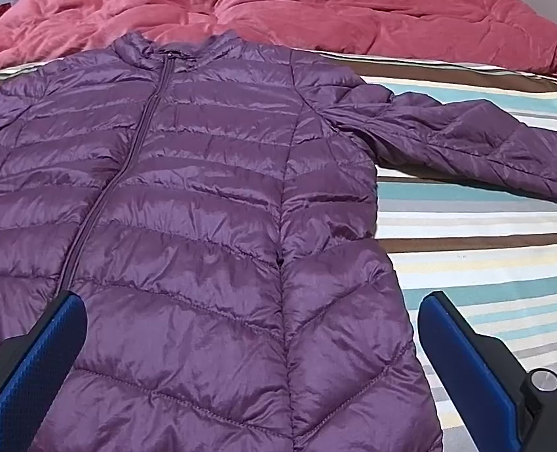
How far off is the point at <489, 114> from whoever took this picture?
15.9 inches.

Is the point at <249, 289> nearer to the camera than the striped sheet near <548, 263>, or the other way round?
The point at <249, 289>.

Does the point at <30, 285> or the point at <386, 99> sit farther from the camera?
The point at <386, 99>.

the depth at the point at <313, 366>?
8.1 inches.

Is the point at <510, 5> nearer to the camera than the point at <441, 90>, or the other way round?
The point at <441, 90>.

